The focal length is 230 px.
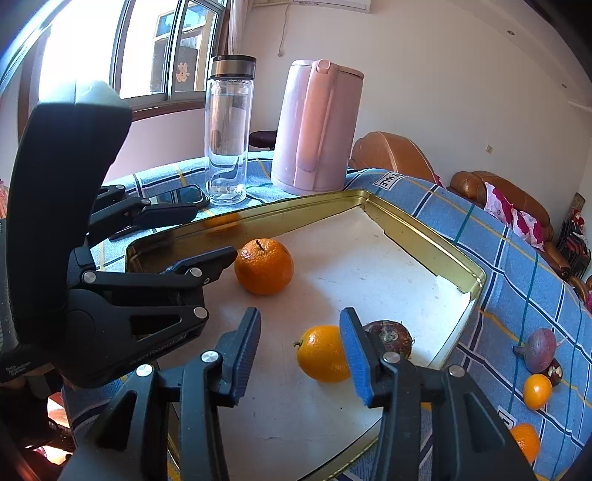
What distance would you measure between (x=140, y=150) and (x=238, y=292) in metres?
1.41

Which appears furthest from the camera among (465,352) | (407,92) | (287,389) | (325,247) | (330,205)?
(407,92)

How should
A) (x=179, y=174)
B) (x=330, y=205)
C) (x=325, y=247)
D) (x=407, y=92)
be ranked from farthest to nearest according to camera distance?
(x=407, y=92) > (x=179, y=174) > (x=330, y=205) > (x=325, y=247)

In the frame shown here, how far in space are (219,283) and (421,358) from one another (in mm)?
181

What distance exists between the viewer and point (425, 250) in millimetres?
241

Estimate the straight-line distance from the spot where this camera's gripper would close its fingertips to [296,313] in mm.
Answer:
49

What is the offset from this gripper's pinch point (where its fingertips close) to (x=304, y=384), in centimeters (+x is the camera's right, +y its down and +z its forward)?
(0.3, 4.7, 0.0)

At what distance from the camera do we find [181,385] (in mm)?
61

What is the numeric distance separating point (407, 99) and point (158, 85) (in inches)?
88.45

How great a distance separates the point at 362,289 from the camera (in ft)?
0.68

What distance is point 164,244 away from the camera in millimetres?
168

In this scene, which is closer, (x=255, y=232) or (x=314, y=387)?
(x=314, y=387)

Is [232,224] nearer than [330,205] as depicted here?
Yes

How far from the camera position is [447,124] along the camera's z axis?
1.76 m

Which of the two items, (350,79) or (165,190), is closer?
(350,79)

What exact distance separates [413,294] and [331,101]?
0.25 m

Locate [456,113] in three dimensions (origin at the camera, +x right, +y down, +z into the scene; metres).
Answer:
(1.699, -1.522, 1.651)

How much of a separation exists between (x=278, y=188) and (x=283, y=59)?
7.474 ft

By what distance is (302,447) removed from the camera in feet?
0.31

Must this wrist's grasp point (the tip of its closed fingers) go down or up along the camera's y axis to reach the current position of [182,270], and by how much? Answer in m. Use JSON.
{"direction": "up", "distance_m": 0.028}

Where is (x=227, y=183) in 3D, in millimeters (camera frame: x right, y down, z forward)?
(-102, -102, 304)

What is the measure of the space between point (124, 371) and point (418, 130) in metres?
2.65

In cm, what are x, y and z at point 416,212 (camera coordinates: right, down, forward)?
(18.8, -6.7, 32.4)

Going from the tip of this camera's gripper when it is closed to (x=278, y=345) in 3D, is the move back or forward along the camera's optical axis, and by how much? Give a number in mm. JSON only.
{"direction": "forward", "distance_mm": 22}

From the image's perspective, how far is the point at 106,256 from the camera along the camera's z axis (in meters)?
0.19

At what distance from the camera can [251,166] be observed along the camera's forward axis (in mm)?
414

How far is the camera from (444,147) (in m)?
1.92
